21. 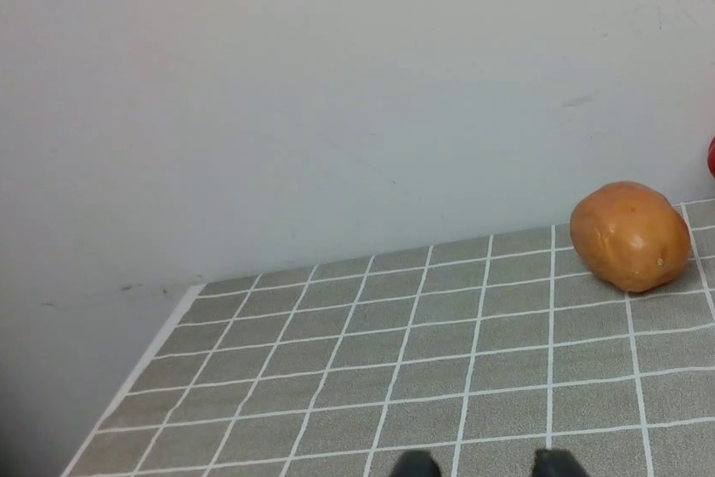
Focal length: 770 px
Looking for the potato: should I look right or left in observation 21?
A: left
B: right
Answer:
B
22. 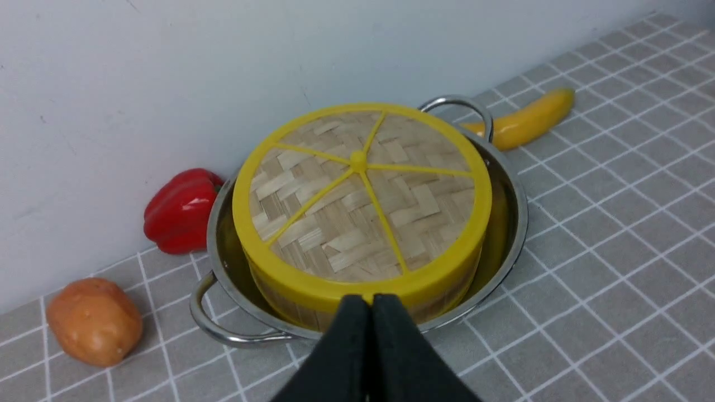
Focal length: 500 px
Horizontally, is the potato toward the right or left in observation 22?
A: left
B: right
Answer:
A
